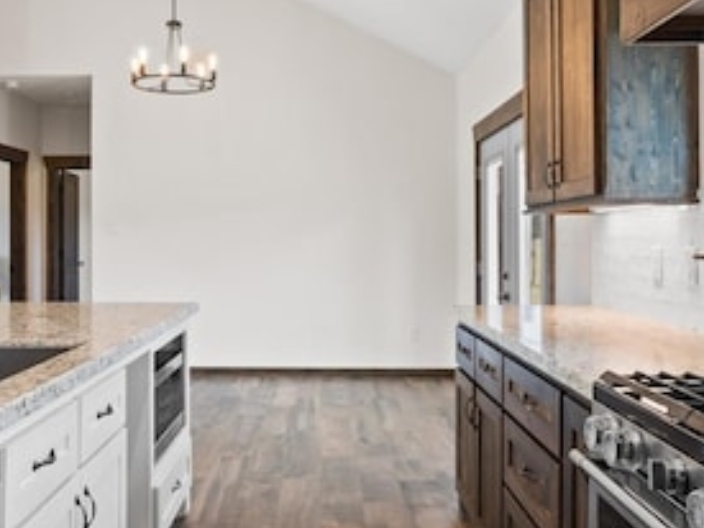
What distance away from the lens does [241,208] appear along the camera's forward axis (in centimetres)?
683

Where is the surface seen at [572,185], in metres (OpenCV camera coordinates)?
(0.74, -0.27, 2.71)

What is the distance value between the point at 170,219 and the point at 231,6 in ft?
6.36

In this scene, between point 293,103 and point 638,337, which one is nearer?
point 638,337

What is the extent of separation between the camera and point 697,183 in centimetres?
257

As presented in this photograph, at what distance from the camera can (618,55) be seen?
2.48 meters

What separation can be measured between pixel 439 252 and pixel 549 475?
4.86 m

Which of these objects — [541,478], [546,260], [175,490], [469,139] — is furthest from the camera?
[469,139]

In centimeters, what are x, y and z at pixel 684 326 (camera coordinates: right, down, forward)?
(111, 21, 271)

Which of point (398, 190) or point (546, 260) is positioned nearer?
point (546, 260)

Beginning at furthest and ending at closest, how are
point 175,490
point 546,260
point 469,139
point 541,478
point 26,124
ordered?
point 26,124 > point 469,139 > point 546,260 > point 175,490 > point 541,478

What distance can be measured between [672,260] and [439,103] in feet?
14.1

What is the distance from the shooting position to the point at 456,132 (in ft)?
22.4

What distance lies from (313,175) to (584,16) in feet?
14.5

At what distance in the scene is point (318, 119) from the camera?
6.81 meters

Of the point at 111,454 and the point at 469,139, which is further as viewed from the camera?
the point at 469,139

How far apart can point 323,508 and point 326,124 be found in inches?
157

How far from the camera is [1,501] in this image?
1.41 metres

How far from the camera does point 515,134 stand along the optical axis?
17.0 ft

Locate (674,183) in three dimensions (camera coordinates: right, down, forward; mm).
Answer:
(1025, -262, 2565)

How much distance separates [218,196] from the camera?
6810mm

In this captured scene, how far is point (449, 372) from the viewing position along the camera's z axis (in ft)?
22.9

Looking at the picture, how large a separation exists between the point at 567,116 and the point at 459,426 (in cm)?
144
